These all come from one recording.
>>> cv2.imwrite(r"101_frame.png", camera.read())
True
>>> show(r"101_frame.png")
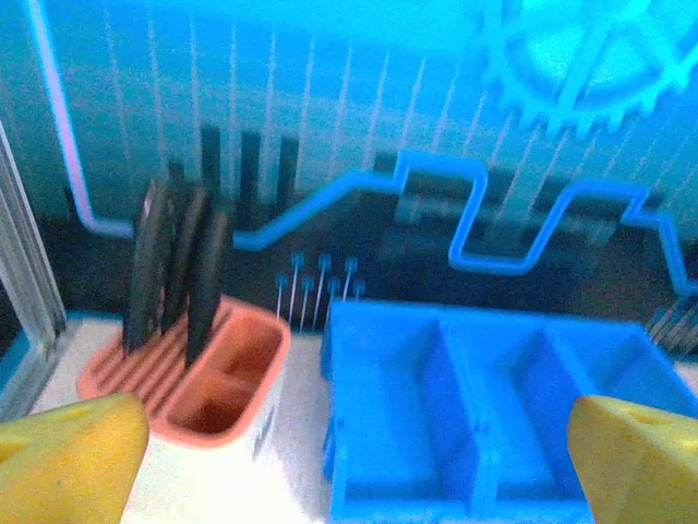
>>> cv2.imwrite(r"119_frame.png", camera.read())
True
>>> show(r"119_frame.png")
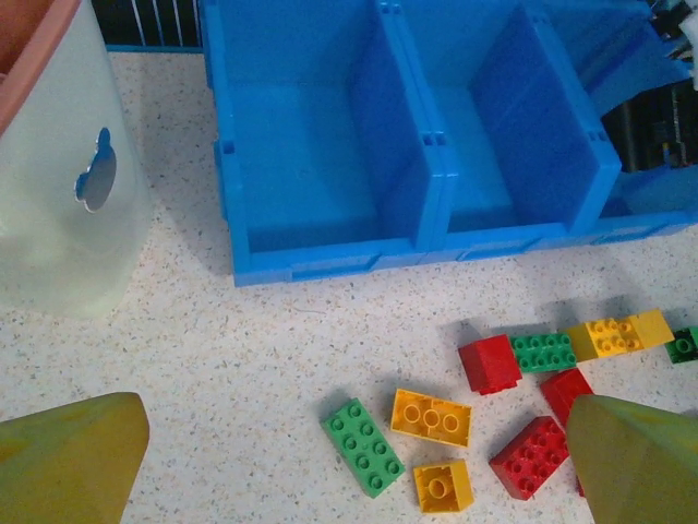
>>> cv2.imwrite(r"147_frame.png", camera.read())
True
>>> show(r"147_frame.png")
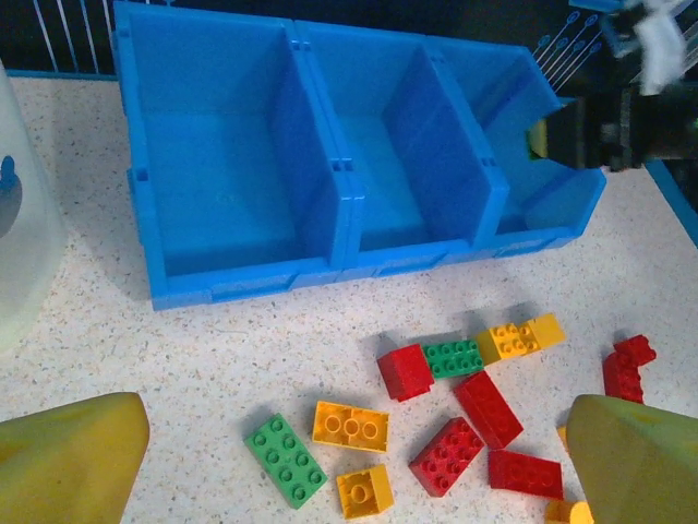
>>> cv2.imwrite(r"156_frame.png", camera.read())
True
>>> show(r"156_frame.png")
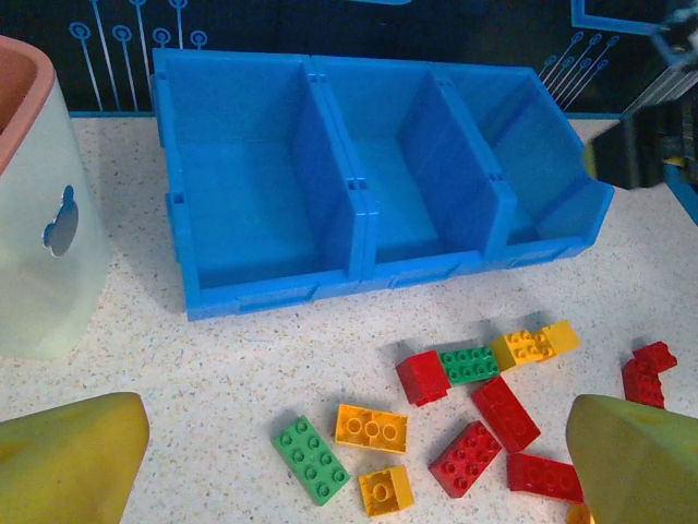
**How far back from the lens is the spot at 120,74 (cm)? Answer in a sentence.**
The camera depth at the spot at 120,74 is 46.6 cm.

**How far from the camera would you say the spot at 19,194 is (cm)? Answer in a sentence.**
In camera coordinates, the spot at 19,194 has a depth of 21.9 cm.

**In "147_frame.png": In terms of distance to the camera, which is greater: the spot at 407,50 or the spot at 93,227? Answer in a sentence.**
Of the spot at 407,50 and the spot at 93,227, the camera is farther from the spot at 407,50.

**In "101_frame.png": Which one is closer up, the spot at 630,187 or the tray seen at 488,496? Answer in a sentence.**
Between the spot at 630,187 and the tray seen at 488,496, the one closer to the camera is the tray seen at 488,496.

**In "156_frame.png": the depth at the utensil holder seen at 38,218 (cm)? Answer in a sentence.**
Judging by eye, the utensil holder seen at 38,218 is 24.3 cm from the camera.

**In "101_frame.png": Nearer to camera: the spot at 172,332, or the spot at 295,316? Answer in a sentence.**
For the spot at 172,332 versus the spot at 295,316, closer to the camera is the spot at 172,332.

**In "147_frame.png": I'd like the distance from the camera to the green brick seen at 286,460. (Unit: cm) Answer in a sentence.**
The camera sees the green brick seen at 286,460 at a depth of 31.9 cm.

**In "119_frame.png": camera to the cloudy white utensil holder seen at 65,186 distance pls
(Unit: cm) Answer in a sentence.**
The camera is separated from the cloudy white utensil holder seen at 65,186 by 20.7 cm.

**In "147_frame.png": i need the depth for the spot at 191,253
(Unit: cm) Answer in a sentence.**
The depth of the spot at 191,253 is 38.3 cm.

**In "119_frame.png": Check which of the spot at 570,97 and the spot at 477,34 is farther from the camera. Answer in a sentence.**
Of the pair the spot at 570,97 and the spot at 477,34, the one farther out is the spot at 477,34.

